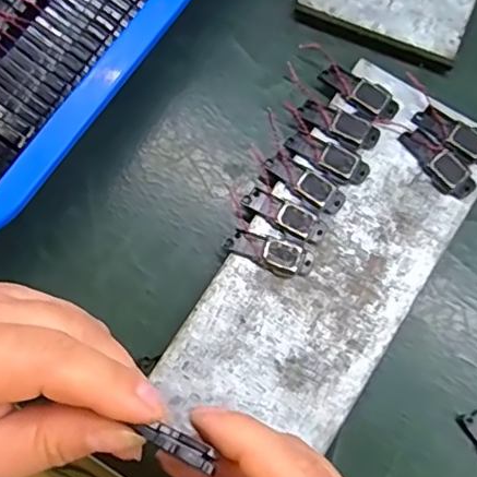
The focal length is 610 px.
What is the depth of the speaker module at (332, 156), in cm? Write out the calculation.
Endpoints: (287, 138), (366, 178)
Actual span ≈ 4.1 cm
Apparent span = √((366 − 287)² + (178 − 138)²) = 89 px
Distance from the camera = focal length × actual span / apparent span = 610 × 4.1 / 89 = 28.1 cm
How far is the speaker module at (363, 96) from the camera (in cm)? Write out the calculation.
Endpoints: (323, 70), (396, 114)
Actual span ≈ 4.1 cm
Apparent span = √((396 − 323)² + (114 − 70)²) = 85 px
Distance from the camera = focal length × actual span / apparent span = 610 × 4.1 / 85 = 29.4 cm
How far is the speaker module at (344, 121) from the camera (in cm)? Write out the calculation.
Endpoints: (301, 106), (376, 143)
Actual span ≈ 3.9 cm
Apparent span = √((376 − 301)² + (143 − 106)²) = 84 px
Distance from the camera = focal length × actual span / apparent span = 610 × 3.9 / 84 = 28.3 cm
